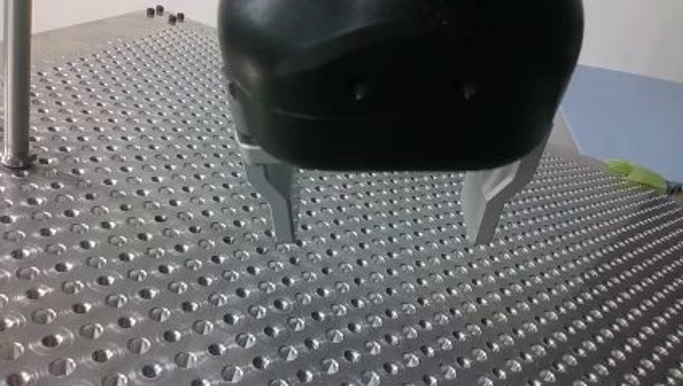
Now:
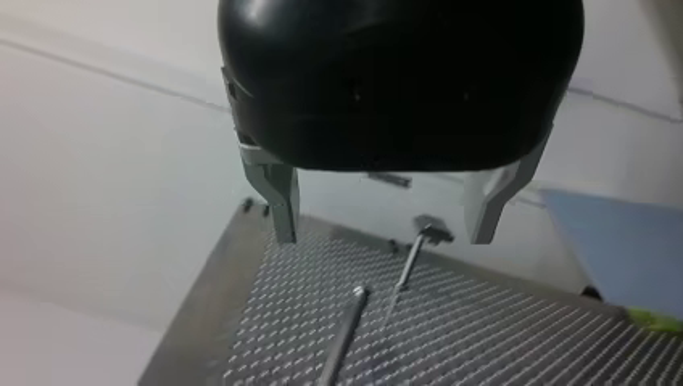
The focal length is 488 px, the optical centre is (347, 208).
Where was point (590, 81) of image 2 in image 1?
out of view
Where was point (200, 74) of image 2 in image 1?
out of view
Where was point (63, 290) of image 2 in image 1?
hidden
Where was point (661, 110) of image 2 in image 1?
out of view
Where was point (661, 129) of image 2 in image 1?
out of view
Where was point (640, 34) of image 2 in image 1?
out of view
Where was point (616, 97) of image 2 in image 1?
out of view
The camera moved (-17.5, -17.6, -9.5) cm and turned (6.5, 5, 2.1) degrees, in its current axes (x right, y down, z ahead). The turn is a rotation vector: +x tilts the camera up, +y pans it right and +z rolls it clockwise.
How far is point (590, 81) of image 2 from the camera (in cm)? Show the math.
In image 1: out of view, so can't triangulate
Depth by eye ≈ 127.1 cm
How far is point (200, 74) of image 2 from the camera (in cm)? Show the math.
In image 1: out of view, so can't triangulate
Depth by eye ≈ 121.6 cm
